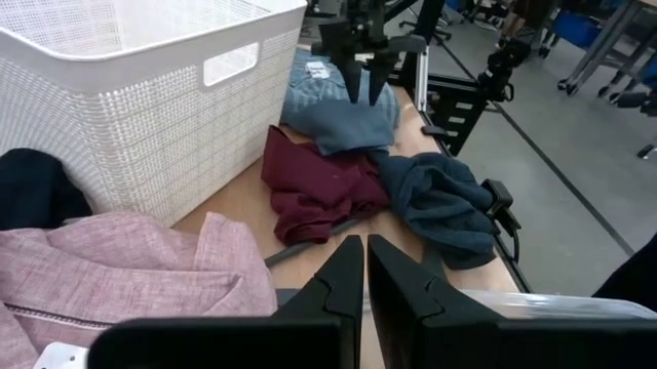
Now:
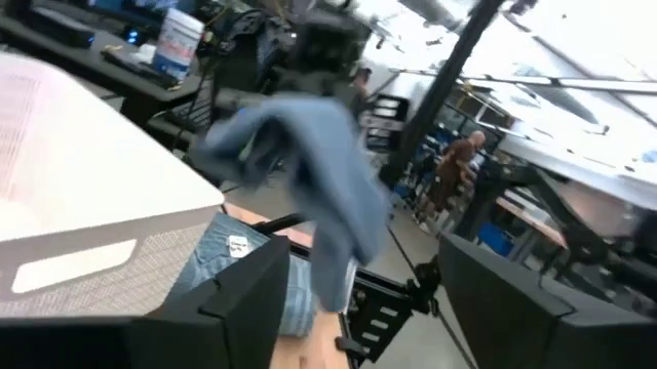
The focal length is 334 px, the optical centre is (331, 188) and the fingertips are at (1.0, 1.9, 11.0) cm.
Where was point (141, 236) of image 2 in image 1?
[260, 39]
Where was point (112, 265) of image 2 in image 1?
[248, 68]
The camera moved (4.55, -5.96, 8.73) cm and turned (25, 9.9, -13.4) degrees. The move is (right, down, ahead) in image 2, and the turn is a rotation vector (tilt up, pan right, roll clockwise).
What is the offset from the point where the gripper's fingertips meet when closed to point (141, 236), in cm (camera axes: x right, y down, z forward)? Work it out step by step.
Same point in image 1: (260, 39)
Lens distortion: small
Without the rotation = (260, 39) rotated by (-25, -9.9, 13.4) degrees = (226, 172)
Parallax in x = 226 - 141 = 85 px
Pixels from centre = 226 - 331 = -105 px
Depth = (focal length · move right - pixels from centre · move ahead) / parallax = (334 · 4.55 - (-105) · 8.73) / 85 = (1519.7 - (-916.65)) / 85 = 2436.35 / 85 = 28.7 cm
Right of the camera ≈ -16.5 cm
Down from the camera ≈ 4.2 cm
From the fingertips = (right, down, depth) - fingertips = (-16.5, 4.2, 28.7) - (1.0, 1.9, 11.0) = (-17.5, 2.3, 17.7) cm
Between the fingers? no
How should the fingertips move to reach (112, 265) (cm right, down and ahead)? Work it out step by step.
Same point in image 1: (248, 68)
Lens distortion: small
Without the rotation = (248, 68) rotated by (-25, -9.9, 13.4) degrees = (205, 193)
Parallax in x = 205 - 112 = 93 px
Pixels from centre = 205 - 331 = -126 px
Depth = (focal length · move right - pixels from centre · move ahead) / parallax = (334 · 4.55 - (-126) · 8.73) / 93 = (1519.7 - (-1099.98)) / 93 = 2619.68 / 93 = 28.2 cm
Right of the camera ≈ -18.7 cm
Down from the camera ≈ 6.7 cm
From the fingertips = (right, down, depth) - fingertips = (-18.7, 6.7, 28.2) - (1.0, 1.9, 11.0) = (-19.7, 4.8, 17.2) cm
Between the fingers? no
